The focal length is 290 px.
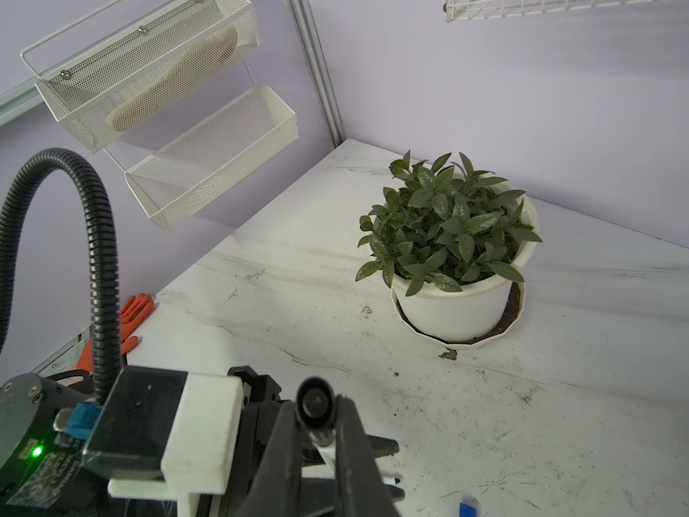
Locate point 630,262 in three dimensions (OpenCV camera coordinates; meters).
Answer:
(0.347, 0.003, 0.394)

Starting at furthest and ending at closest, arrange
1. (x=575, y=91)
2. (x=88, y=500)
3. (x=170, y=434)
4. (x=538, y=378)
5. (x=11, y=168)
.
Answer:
(x=11, y=168) > (x=575, y=91) > (x=538, y=378) > (x=88, y=500) > (x=170, y=434)

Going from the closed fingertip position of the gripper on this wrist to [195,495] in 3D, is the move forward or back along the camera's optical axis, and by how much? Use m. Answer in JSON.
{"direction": "forward", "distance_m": 0.018}

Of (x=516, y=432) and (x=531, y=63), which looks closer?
(x=516, y=432)

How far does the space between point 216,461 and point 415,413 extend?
0.311 m

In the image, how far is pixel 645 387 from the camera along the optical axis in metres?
0.319

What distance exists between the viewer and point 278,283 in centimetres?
54.6

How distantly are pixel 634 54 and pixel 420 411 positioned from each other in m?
0.411

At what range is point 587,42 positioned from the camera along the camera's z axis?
33.4cm

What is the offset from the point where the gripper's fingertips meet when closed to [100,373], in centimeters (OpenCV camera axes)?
(-8.3, -0.6, 0.9)

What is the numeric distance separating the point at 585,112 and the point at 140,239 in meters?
0.787

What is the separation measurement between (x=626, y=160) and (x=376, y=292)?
337 mm

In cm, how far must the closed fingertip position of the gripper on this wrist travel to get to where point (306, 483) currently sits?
7.9

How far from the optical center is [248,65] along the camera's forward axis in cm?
59.4

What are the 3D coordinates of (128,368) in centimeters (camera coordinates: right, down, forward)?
(-8.1, 3.8, 10.1)

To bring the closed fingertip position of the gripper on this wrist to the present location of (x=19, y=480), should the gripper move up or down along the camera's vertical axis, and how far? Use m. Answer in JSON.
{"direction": "down", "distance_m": 0.045}

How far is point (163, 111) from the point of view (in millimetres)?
526

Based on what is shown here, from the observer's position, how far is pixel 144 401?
0.312ft

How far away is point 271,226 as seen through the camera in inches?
25.99

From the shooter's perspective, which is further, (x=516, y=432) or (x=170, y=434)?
(x=516, y=432)

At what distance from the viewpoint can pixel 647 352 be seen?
336 mm

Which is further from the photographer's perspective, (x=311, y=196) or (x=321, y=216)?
(x=311, y=196)

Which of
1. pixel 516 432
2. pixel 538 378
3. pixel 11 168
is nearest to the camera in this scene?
pixel 516 432

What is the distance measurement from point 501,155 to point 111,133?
61.4cm

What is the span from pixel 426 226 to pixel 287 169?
547 millimetres

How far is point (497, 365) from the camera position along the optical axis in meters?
0.364

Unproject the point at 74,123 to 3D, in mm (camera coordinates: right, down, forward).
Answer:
(-370, -173, 353)
